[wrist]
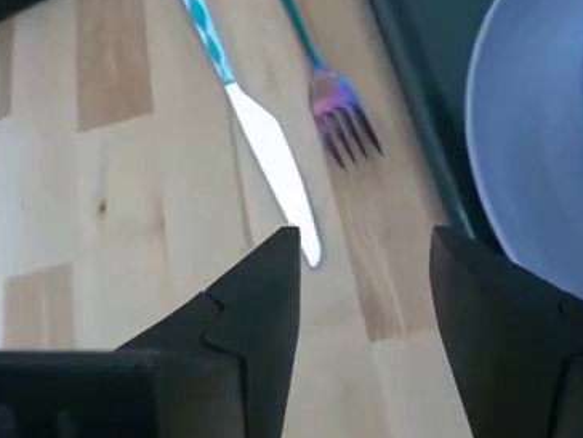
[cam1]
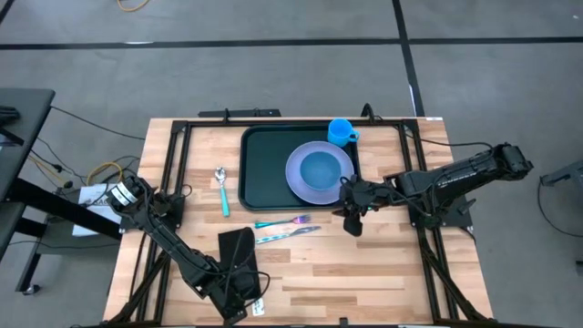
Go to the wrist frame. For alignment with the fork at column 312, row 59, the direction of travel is left.
